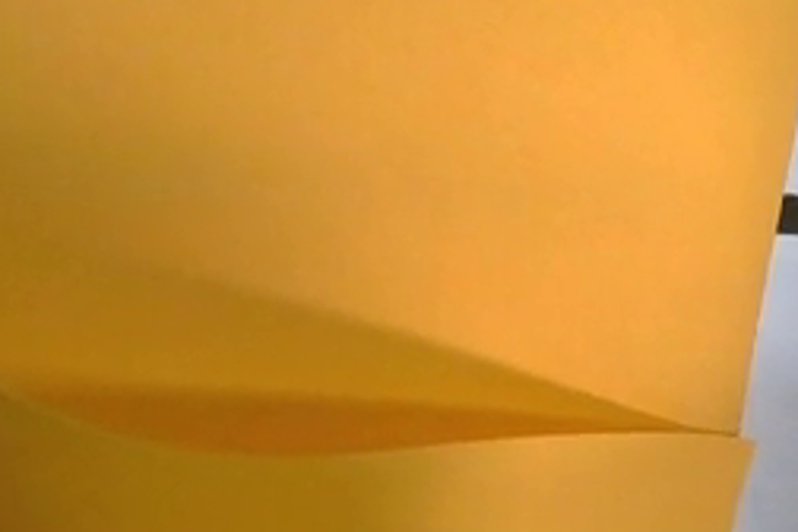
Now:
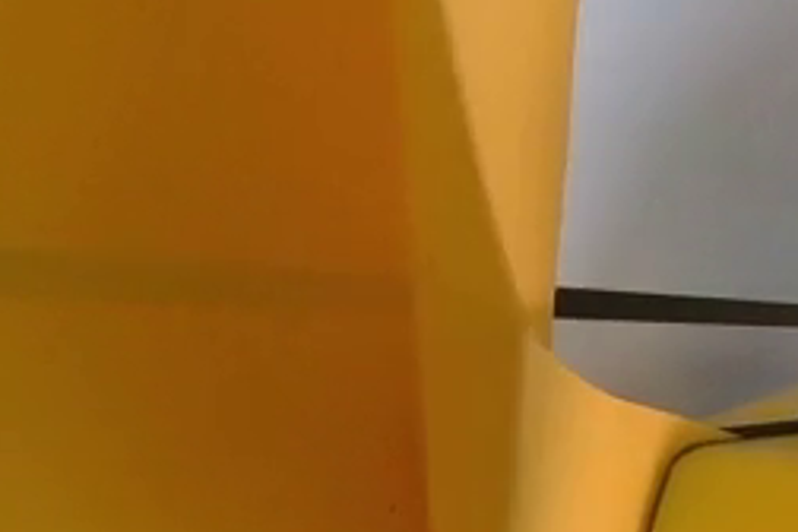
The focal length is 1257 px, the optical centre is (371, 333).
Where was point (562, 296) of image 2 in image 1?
out of view
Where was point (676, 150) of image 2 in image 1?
out of view
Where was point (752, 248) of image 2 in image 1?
out of view
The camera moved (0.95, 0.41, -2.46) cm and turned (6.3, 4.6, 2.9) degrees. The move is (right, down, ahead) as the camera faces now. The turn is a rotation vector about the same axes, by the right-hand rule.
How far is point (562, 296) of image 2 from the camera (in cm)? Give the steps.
In image 1: out of view, so can't triangulate
Depth ~ 15.6 cm
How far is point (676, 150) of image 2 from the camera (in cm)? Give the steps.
In image 1: out of view, so can't triangulate
Depth ~ 17.6 cm
